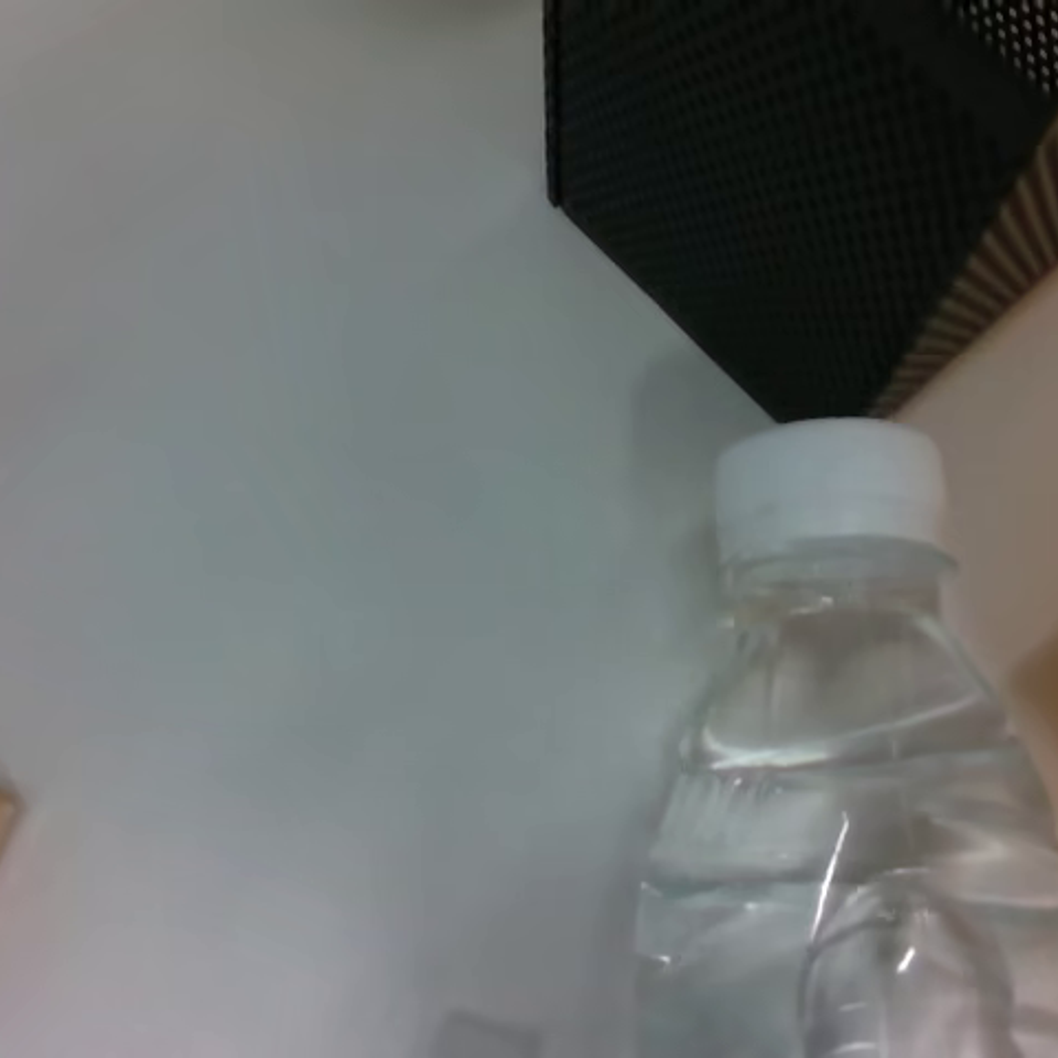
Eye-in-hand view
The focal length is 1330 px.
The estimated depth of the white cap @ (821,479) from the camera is 18.4 cm.
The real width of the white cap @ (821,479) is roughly 1.6 cm.
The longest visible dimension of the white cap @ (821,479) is 3.1 cm.
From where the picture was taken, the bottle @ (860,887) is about 18.4 cm away.
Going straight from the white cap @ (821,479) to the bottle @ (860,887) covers 5.6 cm.
